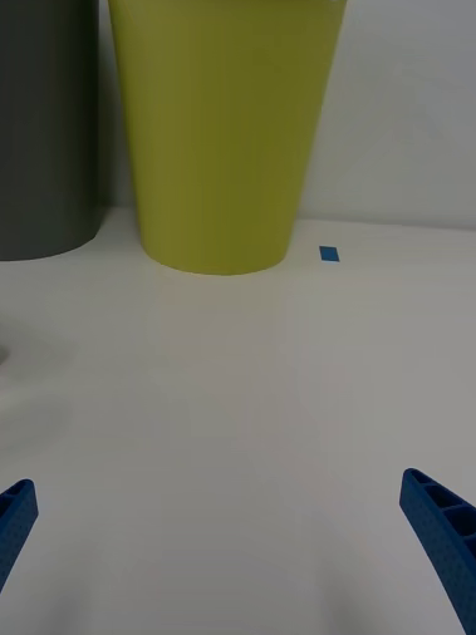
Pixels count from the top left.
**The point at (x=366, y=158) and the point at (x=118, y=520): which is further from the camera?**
The point at (x=366, y=158)

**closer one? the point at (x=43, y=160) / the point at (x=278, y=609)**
The point at (x=278, y=609)

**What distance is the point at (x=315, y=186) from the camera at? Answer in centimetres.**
Roughly 60.7 centimeters

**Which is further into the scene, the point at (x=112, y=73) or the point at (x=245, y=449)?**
The point at (x=112, y=73)

